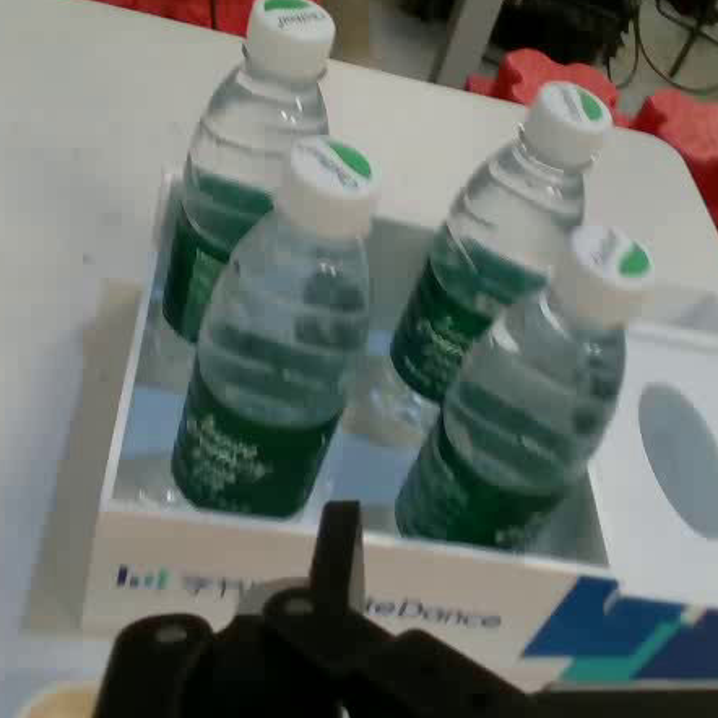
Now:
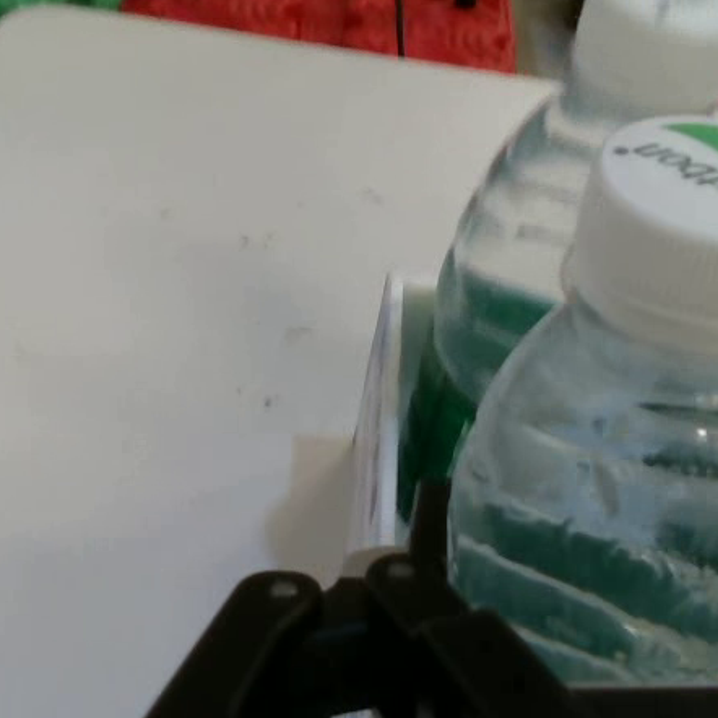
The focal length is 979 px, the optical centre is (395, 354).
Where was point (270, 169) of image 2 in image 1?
[99, 106]
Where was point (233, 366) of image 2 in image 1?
[63, 239]
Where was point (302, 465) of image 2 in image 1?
[109, 304]
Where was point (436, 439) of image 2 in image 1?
[184, 268]
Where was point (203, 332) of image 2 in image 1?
[42, 215]
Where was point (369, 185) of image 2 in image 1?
[175, 124]
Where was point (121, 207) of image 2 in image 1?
out of view
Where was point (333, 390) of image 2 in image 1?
[135, 260]
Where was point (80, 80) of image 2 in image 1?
out of view
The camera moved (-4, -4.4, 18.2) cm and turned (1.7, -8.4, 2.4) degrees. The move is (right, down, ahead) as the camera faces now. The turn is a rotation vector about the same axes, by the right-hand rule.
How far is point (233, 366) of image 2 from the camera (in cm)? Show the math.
Match in image 1: (63, 239)
Lens distortion: small
Corrected for the turn = (63, 239) rotated by (-1.7, 8.4, -2.4) degrees = (213, 283)
Disparity in y = 283 - 366 = -83 px
Pixels from centre = 283 - 354 = -71 px
Depth = (focal length * move down - pixels from centre * move ahead) / disparity = (979 * (-4.4) - (-71) * 18.2) / (-83) = (-4307.6 - (-1292.2)) / (-83) = -3015.4 / (-83) = 36.3 cm
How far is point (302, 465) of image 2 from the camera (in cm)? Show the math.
Match in image 1: (109, 304)
Lens distortion: small
Corrected for the turn = (109, 304) rotated by (-1.7, 8.4, -2.4) degrees = (258, 343)
Disparity in y = 343 - 465 = -122 px
Pixels from centre = 343 - 354 = -11 px
Depth = (focal length * move down - pixels from centre * move ahead) / disparity = (979 * (-4.4) - (-11) * 18.2) / (-122) = (-4307.6 - (-200.2)) / (-122) = -4107.4 / (-122) = 33.7 cm
